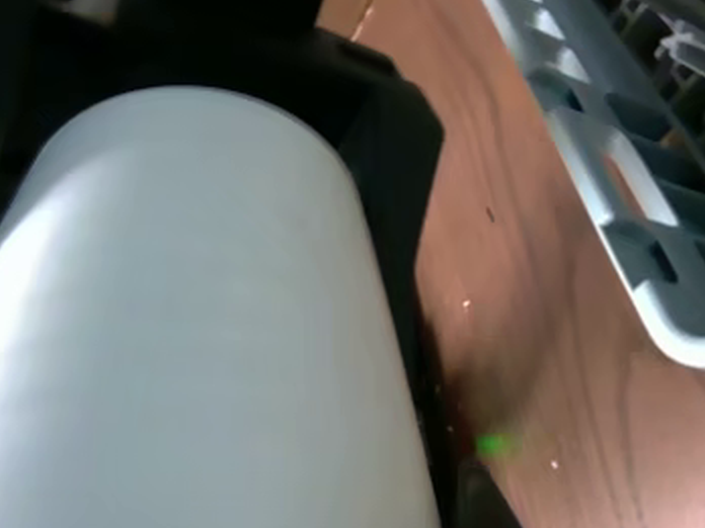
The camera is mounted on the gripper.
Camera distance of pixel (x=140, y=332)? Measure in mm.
78mm
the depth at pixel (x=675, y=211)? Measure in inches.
9.7in
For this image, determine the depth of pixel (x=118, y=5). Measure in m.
0.133m
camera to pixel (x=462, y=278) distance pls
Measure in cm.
48.4cm
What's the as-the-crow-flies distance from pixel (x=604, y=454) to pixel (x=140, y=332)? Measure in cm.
30.5cm
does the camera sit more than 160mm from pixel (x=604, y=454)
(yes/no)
yes
